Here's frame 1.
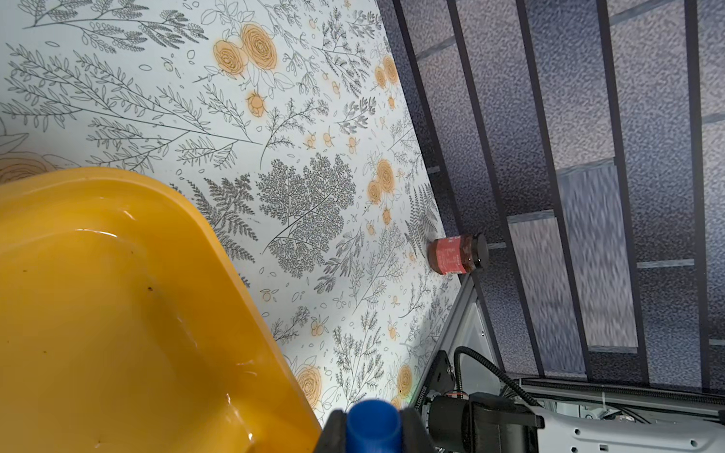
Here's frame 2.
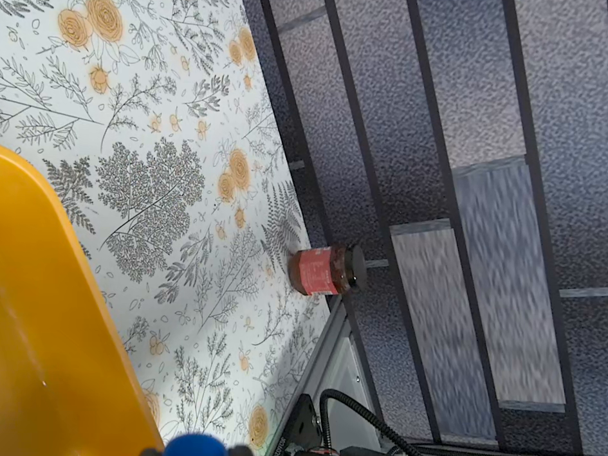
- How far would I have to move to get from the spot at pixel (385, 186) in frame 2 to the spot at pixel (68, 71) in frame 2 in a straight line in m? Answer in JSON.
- {"answer_m": 0.480}
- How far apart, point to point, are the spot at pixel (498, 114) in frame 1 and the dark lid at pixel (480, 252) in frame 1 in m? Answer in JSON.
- {"answer_m": 0.220}
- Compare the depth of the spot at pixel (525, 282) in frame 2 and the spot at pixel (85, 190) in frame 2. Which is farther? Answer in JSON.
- {"answer": "spot at pixel (525, 282) in frame 2"}
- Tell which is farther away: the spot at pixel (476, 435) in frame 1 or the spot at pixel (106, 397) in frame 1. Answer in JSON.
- {"answer": "spot at pixel (476, 435) in frame 1"}
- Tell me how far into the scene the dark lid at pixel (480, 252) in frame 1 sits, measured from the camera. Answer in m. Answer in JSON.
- {"answer_m": 0.493}
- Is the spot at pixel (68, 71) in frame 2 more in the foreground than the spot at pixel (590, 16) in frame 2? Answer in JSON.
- {"answer": true}
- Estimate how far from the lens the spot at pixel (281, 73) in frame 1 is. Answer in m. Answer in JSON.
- {"answer_m": 0.333}
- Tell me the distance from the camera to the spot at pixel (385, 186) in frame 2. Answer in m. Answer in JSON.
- {"answer_m": 0.672}
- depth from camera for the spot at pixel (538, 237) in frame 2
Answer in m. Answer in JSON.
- {"answer_m": 0.645}
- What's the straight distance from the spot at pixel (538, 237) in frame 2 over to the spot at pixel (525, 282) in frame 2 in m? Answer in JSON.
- {"answer_m": 0.062}
